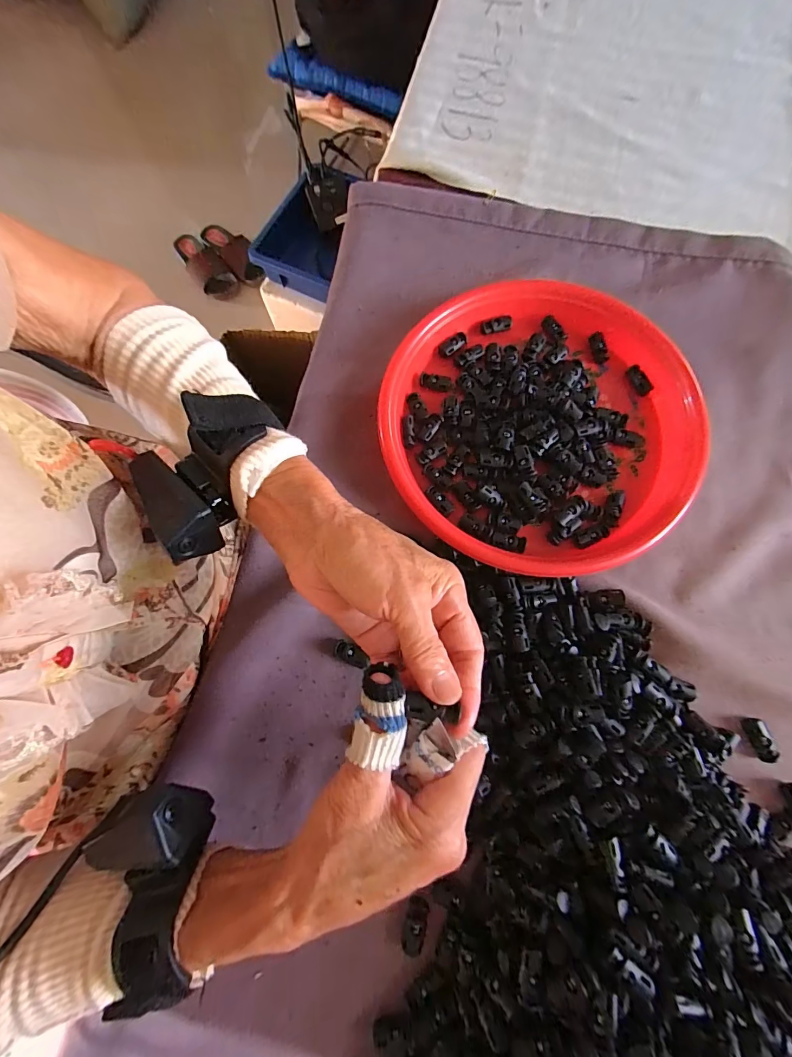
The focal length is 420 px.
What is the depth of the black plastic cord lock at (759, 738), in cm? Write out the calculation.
Edge pixels: (746, 717), (772, 764)
Real span ≈ 3.7 cm
Span in pixels = √((772 − 746)² + (764 − 717)²) = 54 px
Depth = focal length × real span ÷ span in pixels = 420 × 3.7 ÷ 54 = 28.8 cm
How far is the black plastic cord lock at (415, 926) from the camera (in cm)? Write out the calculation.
Edge pixels: (422, 894), (408, 957)
Real span ≈ 4.2 cm
Span in pixels = √((422 − 408)² + (957 − 894)²) = 65 px
Depth = focal length × real span ÷ span in pixels = 420 × 4.2 ÷ 65 = 27.1 cm
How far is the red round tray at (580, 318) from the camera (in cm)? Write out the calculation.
Edge pixels: (377, 428), (709, 428)
Real span ≈ 27.5 cm
Span in pixels = 709 − 377 = 332 px
Depth = focal length × real span ÷ span in pixels = 420 × 27.5 ÷ 332 = 34.8 cm
